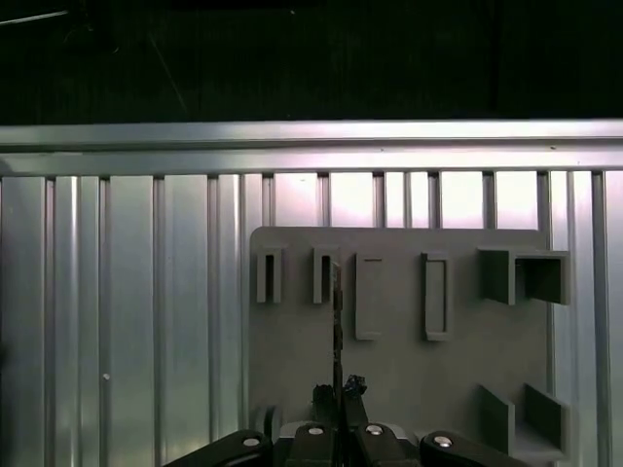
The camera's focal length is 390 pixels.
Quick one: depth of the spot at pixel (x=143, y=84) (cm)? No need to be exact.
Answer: 105 cm
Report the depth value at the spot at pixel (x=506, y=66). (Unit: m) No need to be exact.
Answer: 1.04 m
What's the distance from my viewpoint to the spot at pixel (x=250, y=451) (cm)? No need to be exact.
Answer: 10 cm
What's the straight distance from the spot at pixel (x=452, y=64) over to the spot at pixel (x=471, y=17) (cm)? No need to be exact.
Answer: 15 cm
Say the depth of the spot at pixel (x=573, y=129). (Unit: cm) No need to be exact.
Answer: 28 cm
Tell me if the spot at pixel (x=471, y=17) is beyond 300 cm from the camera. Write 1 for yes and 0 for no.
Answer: 0
